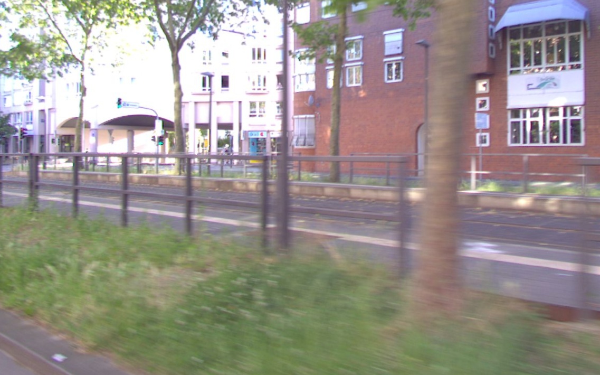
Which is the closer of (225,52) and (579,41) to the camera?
(579,41)

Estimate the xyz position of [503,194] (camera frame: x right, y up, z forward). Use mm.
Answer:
(4914, -172, 12409)

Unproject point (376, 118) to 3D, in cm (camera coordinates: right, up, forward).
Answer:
(512, 442, 3444)

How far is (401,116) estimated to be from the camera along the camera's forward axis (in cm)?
3320

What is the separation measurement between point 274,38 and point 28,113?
35799 millimetres

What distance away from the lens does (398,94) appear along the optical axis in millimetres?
33235

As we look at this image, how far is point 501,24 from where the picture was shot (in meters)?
26.9

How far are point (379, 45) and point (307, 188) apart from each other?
20424mm

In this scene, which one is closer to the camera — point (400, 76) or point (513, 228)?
point (513, 228)

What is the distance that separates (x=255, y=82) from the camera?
178 feet

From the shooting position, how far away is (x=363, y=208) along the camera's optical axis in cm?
1270

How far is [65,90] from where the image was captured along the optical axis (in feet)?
206

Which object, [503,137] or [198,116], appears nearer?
[503,137]

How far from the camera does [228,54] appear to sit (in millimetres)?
54816

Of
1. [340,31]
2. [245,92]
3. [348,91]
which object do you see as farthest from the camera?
[245,92]

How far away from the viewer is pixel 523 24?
2743 centimetres

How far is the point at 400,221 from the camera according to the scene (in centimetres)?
1007

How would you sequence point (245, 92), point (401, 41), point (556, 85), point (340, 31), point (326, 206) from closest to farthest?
1. point (326, 206)
2. point (340, 31)
3. point (556, 85)
4. point (401, 41)
5. point (245, 92)

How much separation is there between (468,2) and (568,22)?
2699cm

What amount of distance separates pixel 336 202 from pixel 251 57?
42.3 m

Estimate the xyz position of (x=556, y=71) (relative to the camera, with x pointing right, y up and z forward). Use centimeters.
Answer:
(1355, 591, 2643)

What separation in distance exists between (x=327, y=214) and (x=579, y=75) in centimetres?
2062

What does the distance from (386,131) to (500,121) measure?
772cm
